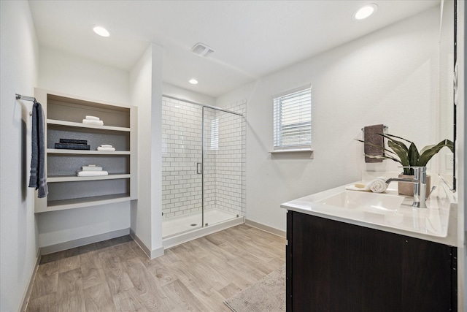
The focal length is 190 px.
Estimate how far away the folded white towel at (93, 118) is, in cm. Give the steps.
Opposite edges: (85, 117), (99, 119)
Actual span ≈ 18.5 cm
Span in the image = √((99 - 85)² + (119 - 117)²) = 14 px
Depth = focal length × actual span / span in the image = 190 × 18.5 / 14 = 251.1 cm
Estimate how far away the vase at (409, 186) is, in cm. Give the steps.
Opposite edges: (397, 185), (431, 185)
Actual span ≈ 25.0 cm
Span in the image = 431 - 397 = 34 px
Depth = focal length × actual span / span in the image = 190 × 25.0 / 34 = 139.7 cm
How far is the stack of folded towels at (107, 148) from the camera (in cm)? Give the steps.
Opposite edges: (97, 148), (115, 148)
Actual span ≈ 23.7 cm
Span in the image = 115 - 97 = 18 px
Depth = focal length × actual span / span in the image = 190 × 23.7 / 18 = 250.2 cm
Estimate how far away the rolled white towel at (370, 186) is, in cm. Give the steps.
Opposite edges: (346, 187), (387, 187)
Actual span ≈ 33.4 cm
Span in the image = 387 - 346 = 41 px
Depth = focal length × actual span / span in the image = 190 × 33.4 / 41 = 154.8 cm
